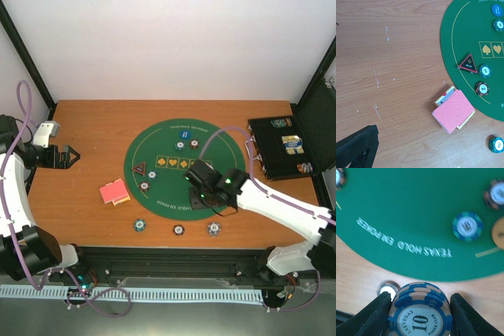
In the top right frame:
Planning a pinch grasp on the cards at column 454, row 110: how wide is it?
approx. 9.0 cm
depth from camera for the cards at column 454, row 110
approx. 32.9 cm
